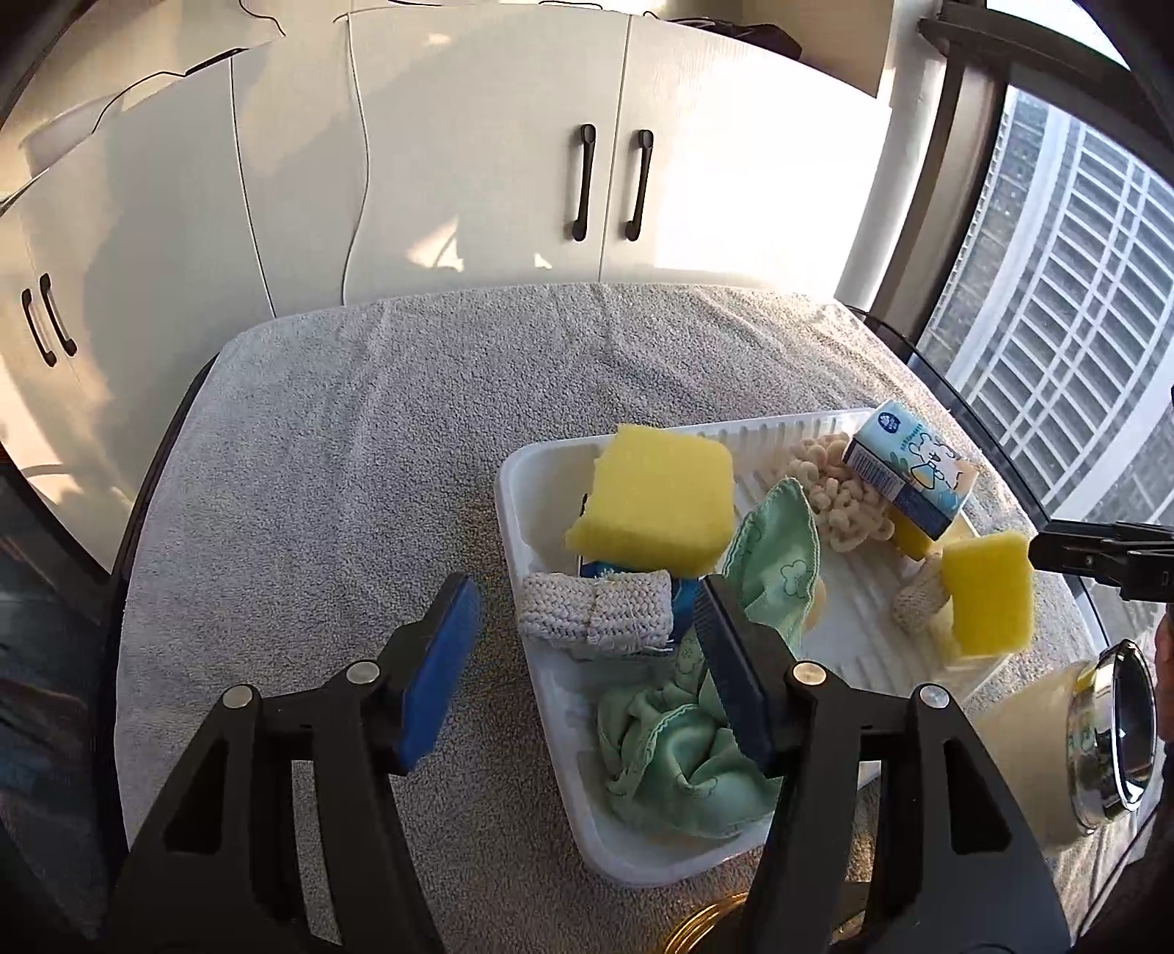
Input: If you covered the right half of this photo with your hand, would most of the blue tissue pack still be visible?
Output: No
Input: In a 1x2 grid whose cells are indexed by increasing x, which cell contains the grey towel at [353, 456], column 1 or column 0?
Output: Column 0
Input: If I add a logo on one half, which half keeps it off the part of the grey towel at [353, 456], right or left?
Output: Right
